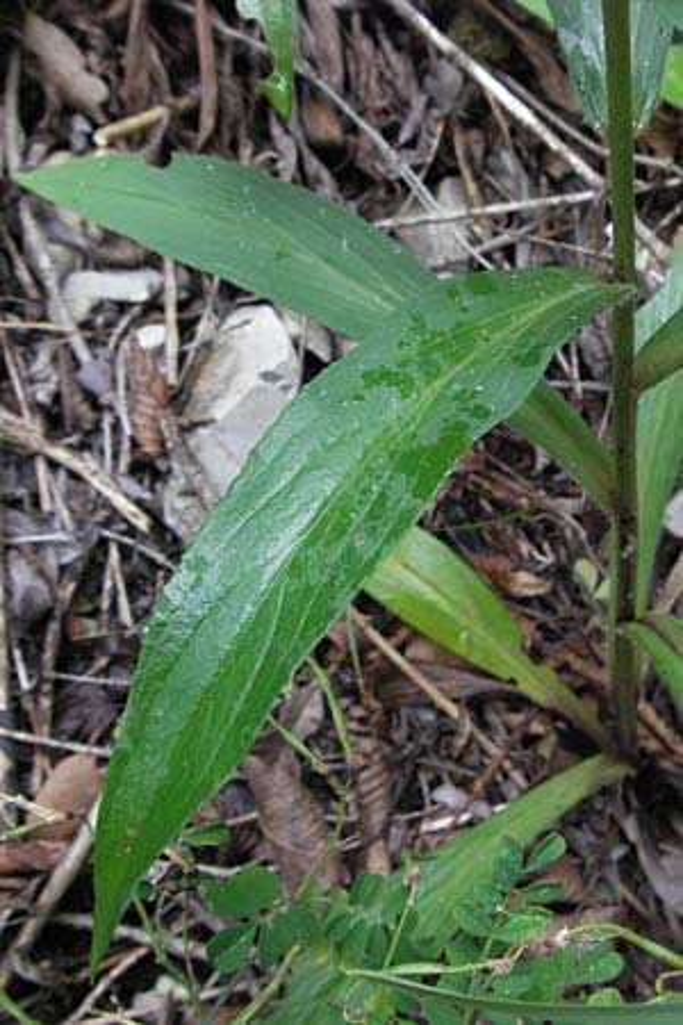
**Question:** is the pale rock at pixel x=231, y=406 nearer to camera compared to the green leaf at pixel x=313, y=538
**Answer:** no

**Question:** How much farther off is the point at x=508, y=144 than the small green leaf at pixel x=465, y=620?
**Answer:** 8 centimetres

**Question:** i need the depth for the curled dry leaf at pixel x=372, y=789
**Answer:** 45 centimetres

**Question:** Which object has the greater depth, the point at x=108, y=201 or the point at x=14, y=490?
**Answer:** the point at x=14, y=490

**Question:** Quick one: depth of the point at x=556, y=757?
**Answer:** 46 centimetres

